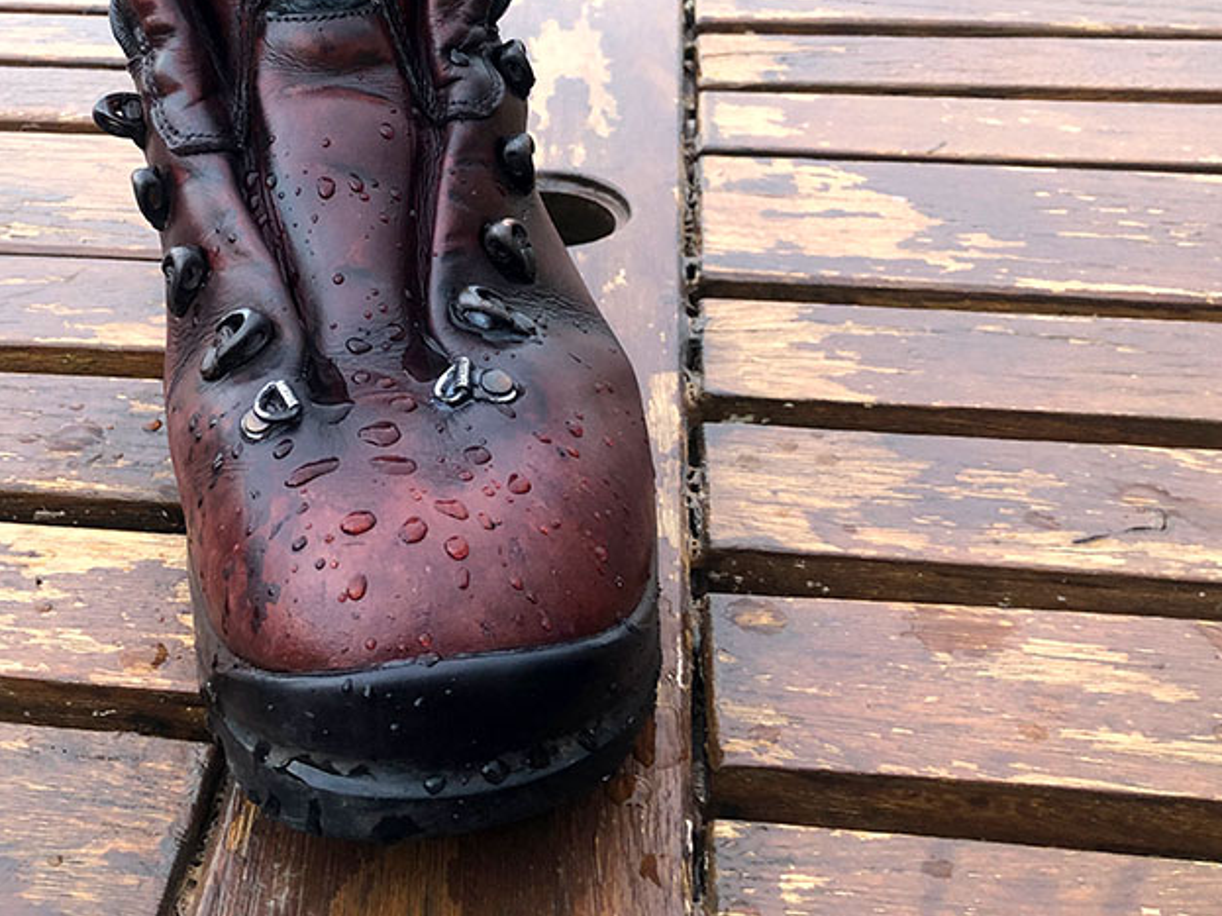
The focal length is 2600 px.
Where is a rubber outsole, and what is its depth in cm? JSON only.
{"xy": [434, 734], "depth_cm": 55.6}
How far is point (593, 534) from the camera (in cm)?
58.3
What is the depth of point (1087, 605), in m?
0.648
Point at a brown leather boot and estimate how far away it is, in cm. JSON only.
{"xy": [367, 230], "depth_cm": 64.8}
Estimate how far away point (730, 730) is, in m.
0.609
